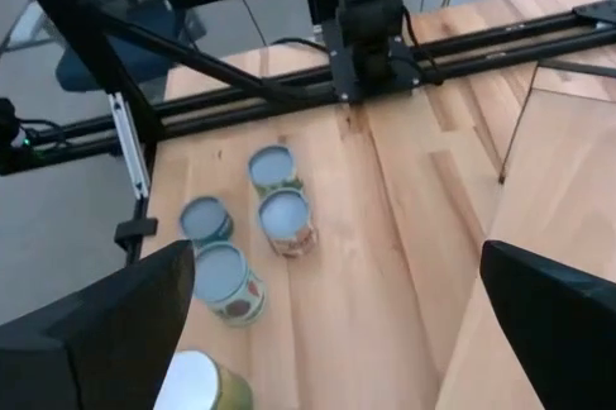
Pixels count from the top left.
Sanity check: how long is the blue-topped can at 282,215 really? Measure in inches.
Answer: 3.2 in.
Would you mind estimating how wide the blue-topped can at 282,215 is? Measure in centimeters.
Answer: 5.5 cm.
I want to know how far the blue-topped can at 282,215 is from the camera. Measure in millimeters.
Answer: 473 mm.
